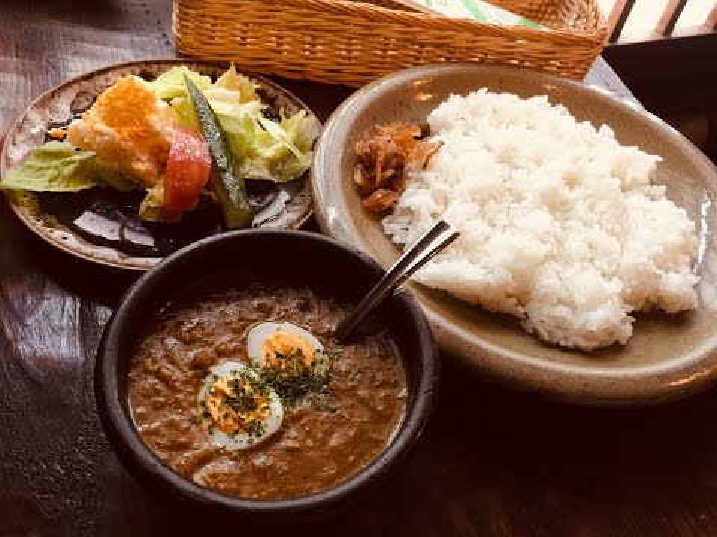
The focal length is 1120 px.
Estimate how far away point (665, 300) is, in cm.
58.9
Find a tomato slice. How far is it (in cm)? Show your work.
Pixel: (185, 170)
Endpoints: (177, 215), (191, 130)
Apparent size = √((191 − 177)² + (215 − 130)²) = 86 px
True size ≈ 4.6 cm
Distance = focal length × true size ÷ apparent size = 1120 × 4.6 ÷ 86 = 59.9 cm
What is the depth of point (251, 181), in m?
0.633
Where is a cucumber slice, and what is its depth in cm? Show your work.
Pixel: (221, 166)
Endpoints: (185, 75), (242, 227)
Apparent size = √((242 − 185)² + (227 − 75)²) = 162 px
True size ≈ 8.8 cm
Distance = focal length × true size ÷ apparent size = 1120 × 8.8 ÷ 162 = 60.8 cm
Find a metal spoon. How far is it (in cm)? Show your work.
Pixel: (399, 273)
Endpoints: (333, 337), (450, 224)
Apparent size = √((450 − 333)² + (337 − 224)²) = 163 px
True size ≈ 7.3 cm
Distance = focal length × true size ÷ apparent size = 1120 × 7.3 ÷ 163 = 50.2 cm
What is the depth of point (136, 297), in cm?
47.7
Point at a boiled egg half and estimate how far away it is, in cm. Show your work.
Pixel: (238, 406)
Endpoints: (209, 370), (265, 439)
Apparent size = √((265 − 209)² + (439 − 370)²) = 89 px
True size ≈ 3.8 cm
Distance = focal length × true size ÷ apparent size = 1120 × 3.8 ÷ 89 = 47.8 cm
